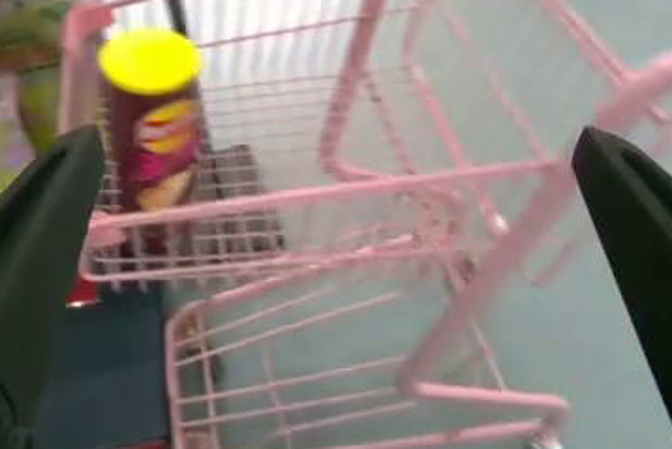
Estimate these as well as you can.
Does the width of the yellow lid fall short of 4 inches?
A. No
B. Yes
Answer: B. Yes
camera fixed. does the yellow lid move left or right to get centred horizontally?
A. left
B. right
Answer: B. right
